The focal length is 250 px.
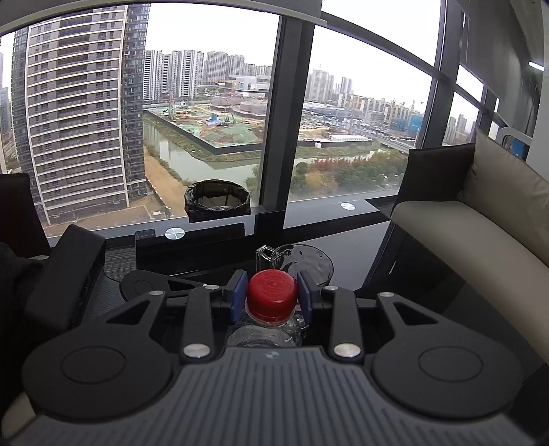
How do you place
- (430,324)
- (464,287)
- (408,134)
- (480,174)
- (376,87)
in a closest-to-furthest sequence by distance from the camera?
1. (430,324)
2. (464,287)
3. (480,174)
4. (376,87)
5. (408,134)

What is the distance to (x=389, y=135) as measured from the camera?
1.721 m

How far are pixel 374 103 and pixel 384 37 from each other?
497 millimetres

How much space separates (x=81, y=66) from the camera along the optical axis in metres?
0.670

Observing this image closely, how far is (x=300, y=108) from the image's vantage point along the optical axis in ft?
3.726

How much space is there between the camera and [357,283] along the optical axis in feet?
1.461

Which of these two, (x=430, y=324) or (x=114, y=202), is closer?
(x=430, y=324)

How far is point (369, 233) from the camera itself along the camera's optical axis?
0.596 meters

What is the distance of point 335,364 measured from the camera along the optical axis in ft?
0.178

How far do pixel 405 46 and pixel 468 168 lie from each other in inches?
41.45

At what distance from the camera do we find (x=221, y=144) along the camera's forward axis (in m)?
1.193

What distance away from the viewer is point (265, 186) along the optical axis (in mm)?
1370

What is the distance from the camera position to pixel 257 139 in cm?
126.3

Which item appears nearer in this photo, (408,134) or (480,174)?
(480,174)

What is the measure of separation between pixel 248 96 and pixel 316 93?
0.413 metres

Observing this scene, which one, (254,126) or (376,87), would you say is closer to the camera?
(254,126)

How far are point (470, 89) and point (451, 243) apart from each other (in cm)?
251.2

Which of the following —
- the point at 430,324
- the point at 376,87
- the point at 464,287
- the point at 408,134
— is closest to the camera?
the point at 430,324

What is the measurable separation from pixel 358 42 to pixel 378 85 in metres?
0.349

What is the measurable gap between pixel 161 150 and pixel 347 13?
50.83 inches

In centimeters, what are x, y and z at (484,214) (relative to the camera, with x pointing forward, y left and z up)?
(93.1, -103.4, 2.8)

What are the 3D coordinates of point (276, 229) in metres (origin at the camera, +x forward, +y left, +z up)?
(0.559, -0.008, -0.021)

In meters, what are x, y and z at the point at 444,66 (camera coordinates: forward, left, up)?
(1.534, -1.485, 1.334)
